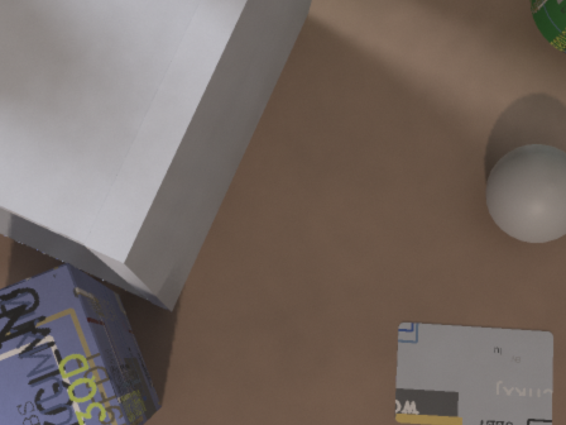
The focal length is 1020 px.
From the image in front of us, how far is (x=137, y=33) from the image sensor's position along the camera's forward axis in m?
0.27

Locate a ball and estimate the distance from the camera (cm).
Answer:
(536, 192), 52.2 cm

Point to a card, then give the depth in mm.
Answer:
(474, 377), 558 mm

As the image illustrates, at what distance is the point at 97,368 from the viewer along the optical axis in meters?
0.35

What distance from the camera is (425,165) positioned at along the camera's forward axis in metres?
0.57

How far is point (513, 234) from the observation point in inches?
21.34
